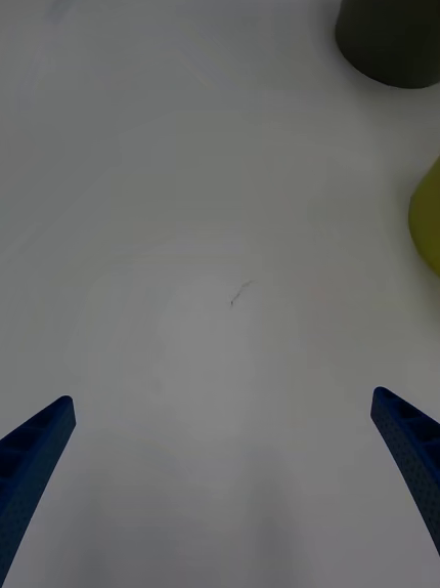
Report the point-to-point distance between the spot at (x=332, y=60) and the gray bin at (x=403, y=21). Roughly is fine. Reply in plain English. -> Best guess: 91 mm.
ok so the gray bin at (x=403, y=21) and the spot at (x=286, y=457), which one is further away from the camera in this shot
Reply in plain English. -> The gray bin at (x=403, y=21), by depth.
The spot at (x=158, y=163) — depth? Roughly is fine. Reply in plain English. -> The spot at (x=158, y=163) sits about 398 mm away.
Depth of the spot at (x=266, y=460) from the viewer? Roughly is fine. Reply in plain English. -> Roughly 309 mm from the viewpoint.
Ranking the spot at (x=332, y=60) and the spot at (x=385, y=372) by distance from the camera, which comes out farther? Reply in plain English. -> the spot at (x=332, y=60)
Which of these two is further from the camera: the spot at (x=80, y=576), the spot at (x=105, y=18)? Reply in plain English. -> The spot at (x=105, y=18), I'd say.
